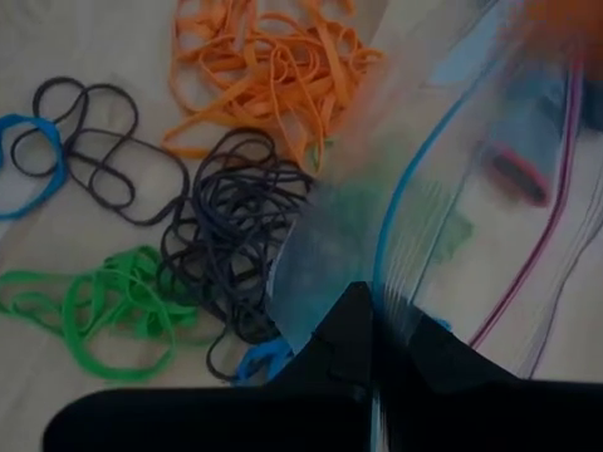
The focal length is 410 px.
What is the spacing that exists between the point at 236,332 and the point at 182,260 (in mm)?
50

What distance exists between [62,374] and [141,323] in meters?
0.046

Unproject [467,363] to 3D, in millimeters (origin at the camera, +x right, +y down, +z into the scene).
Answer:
(25, 21, 60)

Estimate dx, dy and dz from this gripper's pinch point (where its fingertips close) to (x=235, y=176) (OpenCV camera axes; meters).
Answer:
(-0.057, -0.049, 0.140)

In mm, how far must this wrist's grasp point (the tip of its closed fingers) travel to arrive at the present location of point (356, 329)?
36

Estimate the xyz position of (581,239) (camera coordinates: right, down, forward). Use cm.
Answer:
(25.4, 1.2, 35.0)

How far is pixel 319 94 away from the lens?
270 millimetres

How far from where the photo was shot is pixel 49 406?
0.684 ft

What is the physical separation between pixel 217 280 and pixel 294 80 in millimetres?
135

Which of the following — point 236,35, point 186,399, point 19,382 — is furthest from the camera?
point 236,35

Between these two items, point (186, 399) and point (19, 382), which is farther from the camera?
point (19, 382)

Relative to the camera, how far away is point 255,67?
25.5 centimetres

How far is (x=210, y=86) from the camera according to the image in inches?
10.02

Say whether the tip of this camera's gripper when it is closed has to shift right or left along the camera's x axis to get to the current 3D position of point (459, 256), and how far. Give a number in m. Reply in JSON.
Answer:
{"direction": "right", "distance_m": 0.102}

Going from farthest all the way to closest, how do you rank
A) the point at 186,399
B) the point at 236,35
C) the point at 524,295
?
1. the point at 524,295
2. the point at 236,35
3. the point at 186,399

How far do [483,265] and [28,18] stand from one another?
333mm

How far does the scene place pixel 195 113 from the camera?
251 mm

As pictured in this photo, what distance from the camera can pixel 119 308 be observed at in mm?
215

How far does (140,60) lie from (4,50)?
6.5cm

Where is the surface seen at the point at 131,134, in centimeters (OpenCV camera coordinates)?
(-9.6, -5.2, 23.7)

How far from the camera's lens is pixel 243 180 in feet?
0.817

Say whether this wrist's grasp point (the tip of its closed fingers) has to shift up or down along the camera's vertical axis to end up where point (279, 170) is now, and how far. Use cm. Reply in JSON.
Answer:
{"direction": "up", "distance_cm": 5.4}

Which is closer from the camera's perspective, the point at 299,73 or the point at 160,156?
the point at 160,156

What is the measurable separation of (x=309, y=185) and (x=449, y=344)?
205 millimetres

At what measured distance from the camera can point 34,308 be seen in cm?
20.9

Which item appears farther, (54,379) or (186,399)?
(54,379)

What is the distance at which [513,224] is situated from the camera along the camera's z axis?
0.324m
